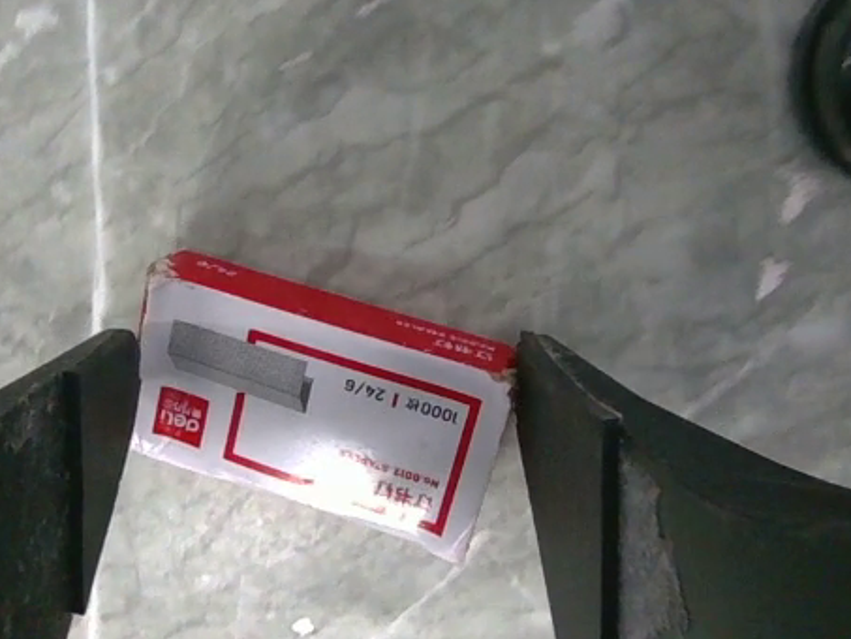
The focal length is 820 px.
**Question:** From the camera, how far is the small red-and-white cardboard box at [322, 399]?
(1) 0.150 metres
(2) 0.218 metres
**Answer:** (1)

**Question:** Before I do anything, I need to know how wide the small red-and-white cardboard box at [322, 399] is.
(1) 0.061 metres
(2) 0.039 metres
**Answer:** (2)

